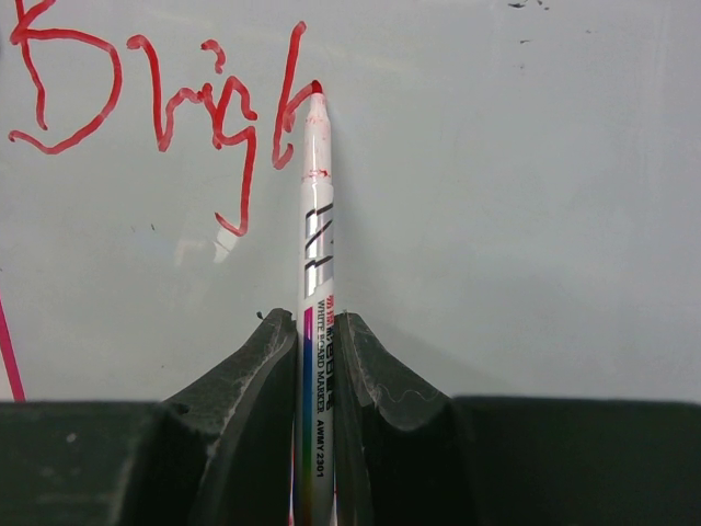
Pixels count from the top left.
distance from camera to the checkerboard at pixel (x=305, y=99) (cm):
Not found
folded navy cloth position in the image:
No folded navy cloth visible
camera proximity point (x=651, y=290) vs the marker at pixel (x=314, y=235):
marker at pixel (x=314, y=235)
